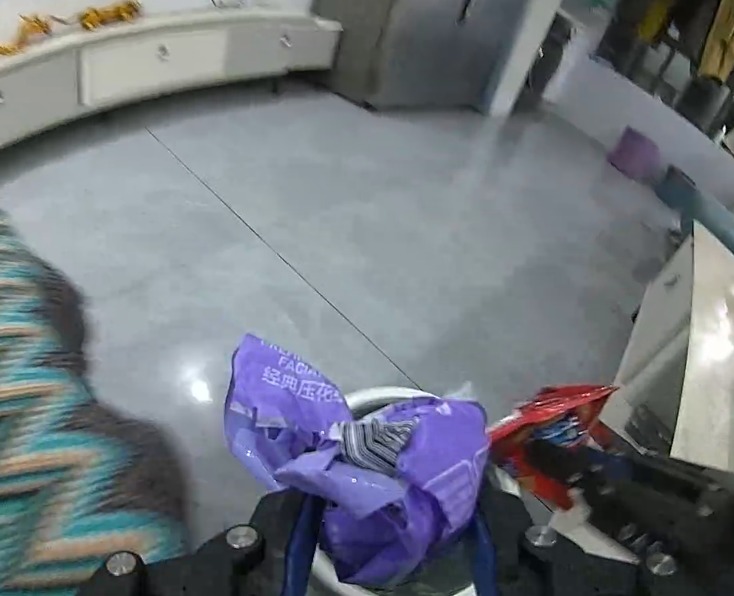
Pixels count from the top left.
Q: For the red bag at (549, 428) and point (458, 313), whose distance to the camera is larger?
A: point (458, 313)
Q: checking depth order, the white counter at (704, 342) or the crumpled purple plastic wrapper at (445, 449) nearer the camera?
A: the crumpled purple plastic wrapper
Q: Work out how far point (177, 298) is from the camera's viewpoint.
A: roughly 0.797m
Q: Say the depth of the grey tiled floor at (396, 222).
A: roughly 1.180m
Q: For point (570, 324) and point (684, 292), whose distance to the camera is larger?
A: point (570, 324)
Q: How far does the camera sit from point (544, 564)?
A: roughly 0.060m
